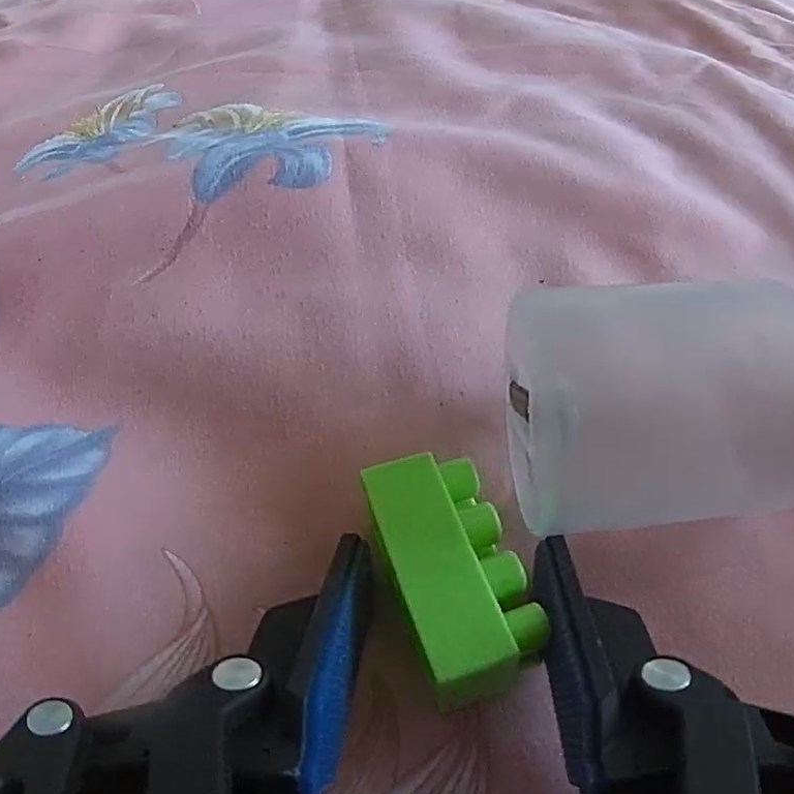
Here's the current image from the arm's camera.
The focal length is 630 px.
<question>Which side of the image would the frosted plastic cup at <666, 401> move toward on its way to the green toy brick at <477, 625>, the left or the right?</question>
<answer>Left.</answer>
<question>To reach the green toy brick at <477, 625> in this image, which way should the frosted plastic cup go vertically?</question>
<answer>Down.</answer>
